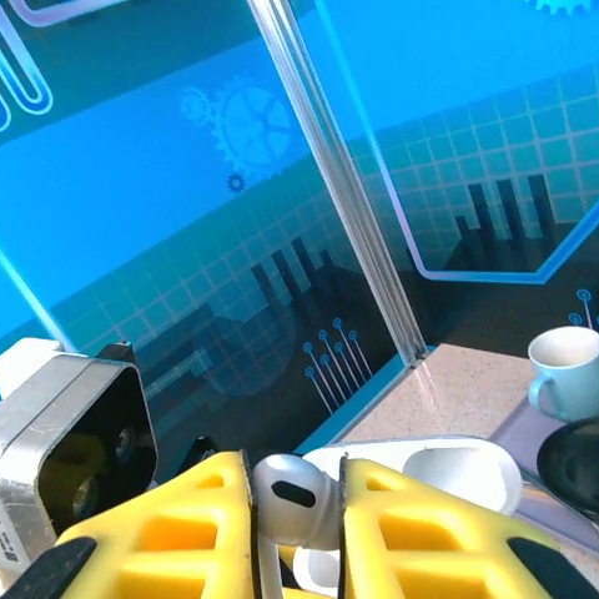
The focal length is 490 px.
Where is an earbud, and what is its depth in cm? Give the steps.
Pixel: (297, 496)
Edges: (297, 456), (297, 545)
Size in the image = 545 - 456 = 89 px
True size ≈ 1.4 cm
Distance from the camera = focal length · true size / size in the image = 490 · 1.4 / 89 = 7.7 cm
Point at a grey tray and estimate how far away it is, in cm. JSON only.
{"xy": [524, 429], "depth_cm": 63.4}
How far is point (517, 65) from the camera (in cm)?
54.3
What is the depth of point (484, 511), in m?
0.07
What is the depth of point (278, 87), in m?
0.77
